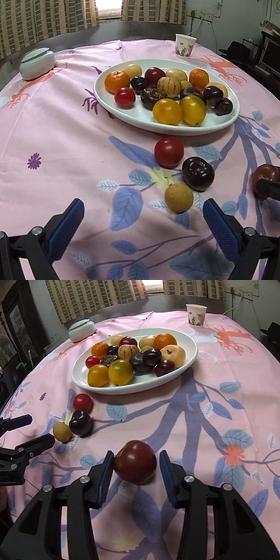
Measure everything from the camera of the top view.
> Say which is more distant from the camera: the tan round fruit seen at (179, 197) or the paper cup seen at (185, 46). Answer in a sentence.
That's the paper cup.
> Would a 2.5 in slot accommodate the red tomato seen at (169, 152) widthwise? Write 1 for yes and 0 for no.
1
